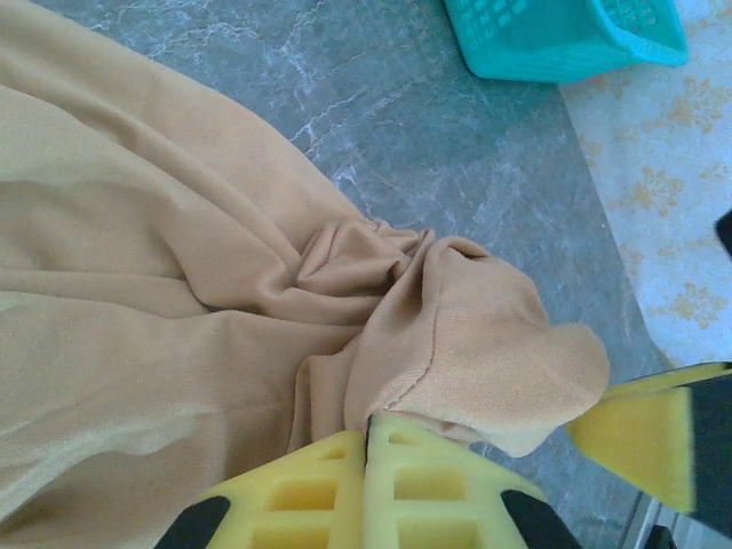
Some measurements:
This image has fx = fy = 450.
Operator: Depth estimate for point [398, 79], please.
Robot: About 11.6 inches.
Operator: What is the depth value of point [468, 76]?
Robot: About 14.0 inches.
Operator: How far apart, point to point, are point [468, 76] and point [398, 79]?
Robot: About 3.6 inches.
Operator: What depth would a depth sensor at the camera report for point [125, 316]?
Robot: About 5.3 inches.
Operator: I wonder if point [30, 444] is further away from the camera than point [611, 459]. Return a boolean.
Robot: False
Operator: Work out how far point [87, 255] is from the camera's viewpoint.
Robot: About 5.5 inches.
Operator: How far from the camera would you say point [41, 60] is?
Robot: About 6.1 inches.
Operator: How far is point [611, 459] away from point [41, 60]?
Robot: About 9.1 inches.
